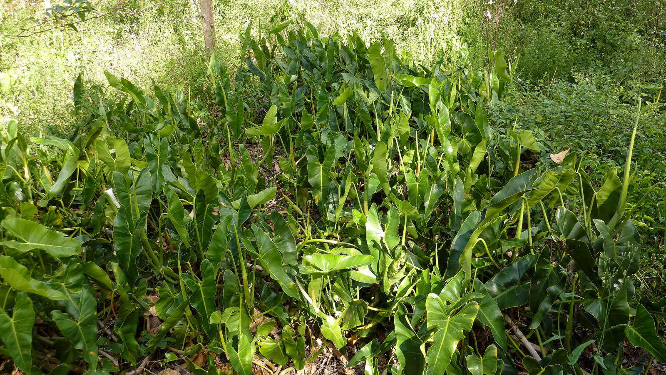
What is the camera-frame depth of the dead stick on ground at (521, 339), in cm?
136.3
